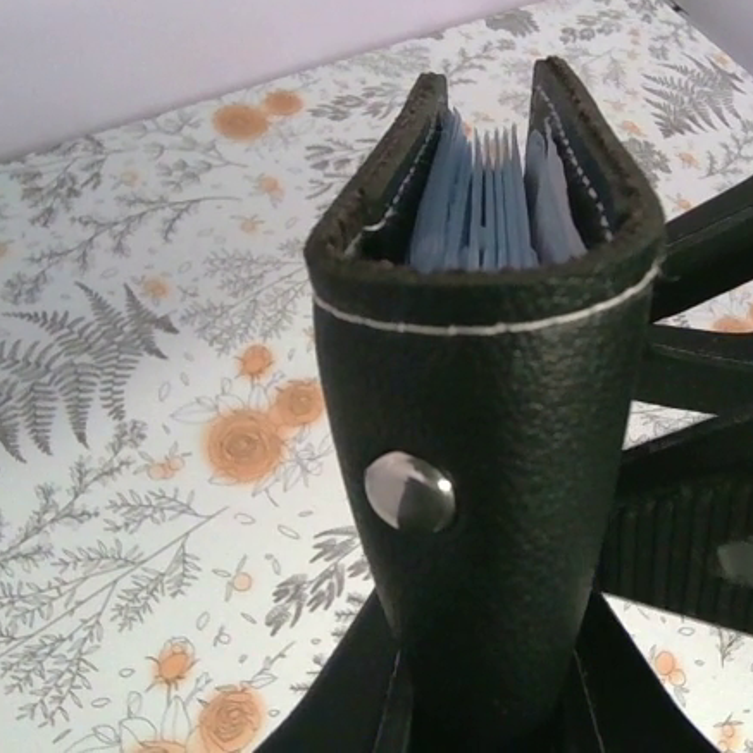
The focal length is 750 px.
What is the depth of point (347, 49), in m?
0.63
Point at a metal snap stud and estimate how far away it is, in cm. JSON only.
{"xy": [409, 486], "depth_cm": 5.3}
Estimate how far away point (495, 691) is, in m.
0.06
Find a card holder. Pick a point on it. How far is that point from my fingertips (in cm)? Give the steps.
Where the fingertips would meet: at (489, 607), depth ~ 9.5 cm
Card holder: at (479, 347), depth ~ 4.6 cm
Forward = object depth - fingertip depth = 4.6 - 9.5 = -4.9 cm
Right of the fingertips ~ -0.2 cm
Down from the fingertips ~ -3.4 cm
Distance = sqrt(forward**2 + right**2 + down**2) = sqrt((-4.9)**2 + (-0.2)**2 + (-3.4)**2) = 6.0 cm
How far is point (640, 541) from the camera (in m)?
0.08
